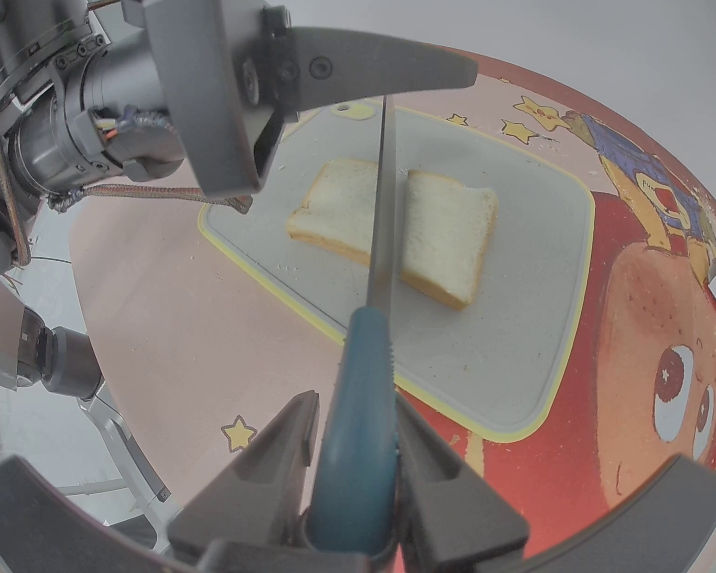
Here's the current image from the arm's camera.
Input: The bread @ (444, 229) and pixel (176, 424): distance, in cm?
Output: 19.1 cm.
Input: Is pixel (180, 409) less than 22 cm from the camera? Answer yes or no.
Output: Yes.
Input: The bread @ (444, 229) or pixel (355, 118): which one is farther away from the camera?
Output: Pixel (355, 118).
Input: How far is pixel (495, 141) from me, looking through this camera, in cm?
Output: 16.4 cm.
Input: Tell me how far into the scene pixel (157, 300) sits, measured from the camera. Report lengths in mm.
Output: 142 mm.
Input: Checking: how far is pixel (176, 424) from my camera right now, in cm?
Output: 11.0 cm.
